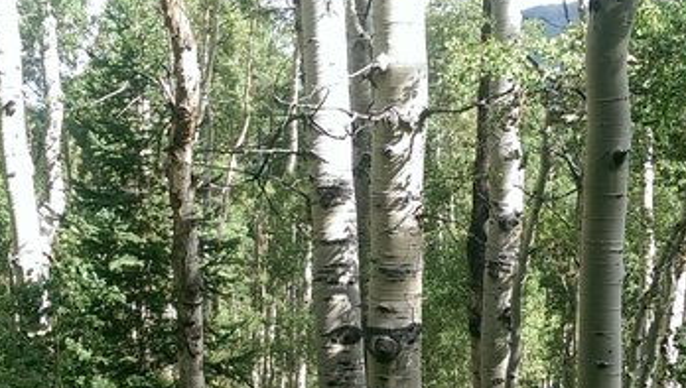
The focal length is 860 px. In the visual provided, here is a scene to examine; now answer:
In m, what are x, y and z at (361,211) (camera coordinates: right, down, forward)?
(0.31, 0.30, 14.24)

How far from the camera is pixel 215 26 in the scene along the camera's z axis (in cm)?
661

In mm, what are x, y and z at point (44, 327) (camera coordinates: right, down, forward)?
(-2849, 1282, 8094)

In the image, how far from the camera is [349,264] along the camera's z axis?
657 cm

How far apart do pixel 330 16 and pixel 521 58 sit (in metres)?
1.61

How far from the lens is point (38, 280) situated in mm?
8452

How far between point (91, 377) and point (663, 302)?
759 centimetres

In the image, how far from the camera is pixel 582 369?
3.08m

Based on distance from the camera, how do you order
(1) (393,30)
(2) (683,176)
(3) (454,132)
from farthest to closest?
(3) (454,132) > (2) (683,176) > (1) (393,30)

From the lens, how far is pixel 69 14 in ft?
60.8

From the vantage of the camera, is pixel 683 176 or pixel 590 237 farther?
pixel 683 176

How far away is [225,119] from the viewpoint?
25510mm

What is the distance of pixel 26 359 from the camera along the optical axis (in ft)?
24.6

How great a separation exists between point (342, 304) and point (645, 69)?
10.7 ft

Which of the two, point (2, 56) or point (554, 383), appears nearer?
point (2, 56)

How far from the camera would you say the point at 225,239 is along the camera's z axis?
10.1 m

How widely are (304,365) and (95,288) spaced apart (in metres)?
20.3

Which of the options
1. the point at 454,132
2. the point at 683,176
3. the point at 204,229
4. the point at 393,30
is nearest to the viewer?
the point at 393,30

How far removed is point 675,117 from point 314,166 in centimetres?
314

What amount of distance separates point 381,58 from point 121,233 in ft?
12.9

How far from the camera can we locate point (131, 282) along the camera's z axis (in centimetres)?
893

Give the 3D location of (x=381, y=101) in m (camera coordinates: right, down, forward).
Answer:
(0.28, -0.67, 6.24)

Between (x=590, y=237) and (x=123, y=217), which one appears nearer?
(x=590, y=237)
